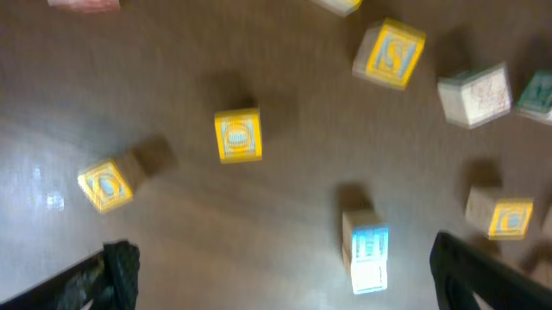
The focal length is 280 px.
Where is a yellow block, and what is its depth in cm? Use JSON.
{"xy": [236, 123], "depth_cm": 19.3}
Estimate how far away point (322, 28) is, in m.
0.20
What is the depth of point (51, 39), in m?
0.20
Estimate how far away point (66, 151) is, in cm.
22.8
